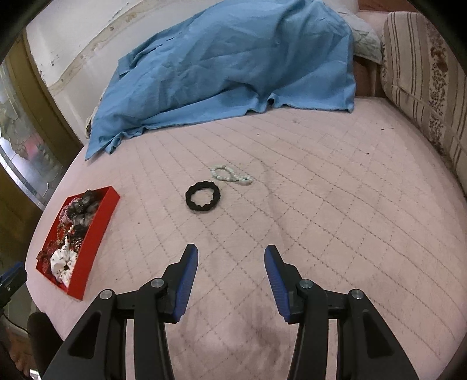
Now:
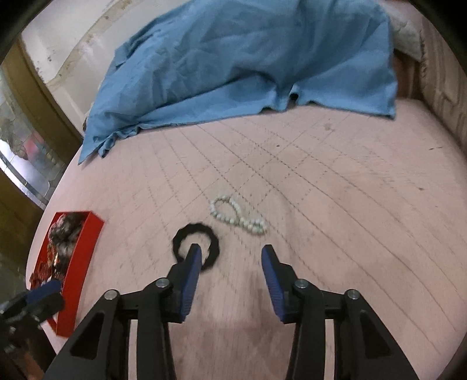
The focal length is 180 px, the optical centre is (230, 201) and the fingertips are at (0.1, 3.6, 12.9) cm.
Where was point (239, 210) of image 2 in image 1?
[232, 172]
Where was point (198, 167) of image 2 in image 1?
[201, 151]
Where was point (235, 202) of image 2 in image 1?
[229, 168]
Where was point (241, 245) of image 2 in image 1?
[235, 191]
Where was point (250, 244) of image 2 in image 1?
[241, 190]
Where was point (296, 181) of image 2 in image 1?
[271, 154]
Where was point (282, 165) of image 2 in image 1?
[261, 145]
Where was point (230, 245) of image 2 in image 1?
[227, 192]
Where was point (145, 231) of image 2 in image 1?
[160, 195]
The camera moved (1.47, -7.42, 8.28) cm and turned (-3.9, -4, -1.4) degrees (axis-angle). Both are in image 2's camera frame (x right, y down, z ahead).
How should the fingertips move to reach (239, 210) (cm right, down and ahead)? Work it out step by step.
Same point in image 1: (232, 172)
Lens distortion: small
Corrected for the turn = (232, 172) rotated by (3.9, 4, 1.4) degrees = (246, 159)
Disparity in y = 159 - 210 = -51 px
Pixels from centre = 159 - 201 = -42 px
Depth = (focal length × move down - pixels from centre × move ahead) / disparity = (180 × (-7.42) - (-42) × 8.28) / (-51) = (-1335.6 - (-347.76)) / (-51) = -987.84 / (-51) = 19.4 cm
Right of the camera = (x - centre x) × depth / focal length = (239 - 230) × 19.4 / 180 = 1.0 cm
Down from the camera = (y - centre y) × depth / focal length = (210 - 201) × 19.4 / 180 = 1.0 cm
Offset = (right, down, depth) - fingertips = (1.0, 1.0, 19.4) - (0.1, 3.6, 12.9) = (0.9, -2.6, 6.5) cm
Between the fingers? no
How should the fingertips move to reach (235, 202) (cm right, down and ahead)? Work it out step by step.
Same point in image 1: (229, 168)
Lens distortion: small
Corrected for the turn = (229, 168) rotated by (3.9, 4, 1.4) degrees = (243, 155)
Disparity in y = 155 - 202 = -47 px
Pixels from centre = 155 - 201 = -46 px
Depth = (focal length × move down - pixels from centre × move ahead) / disparity = (180 × (-7.42) - (-46) × 8.28) / (-47) = (-1335.6 - (-380.88)) / (-47) = -954.72 / (-47) = 20.3 cm
Right of the camera = (x - centre x) × depth / focal length = (235 - 230) × 20.3 / 180 = 0.6 cm
Down from the camera = (y - centre y) × depth / focal length = (202 - 201) × 20.3 / 180 = 0.1 cm
Offset = (right, down, depth) - fingertips = (0.6, 0.1, 20.3) - (0.1, 3.6, 12.9) = (0.5, -3.5, 7.4) cm
Between the fingers? no
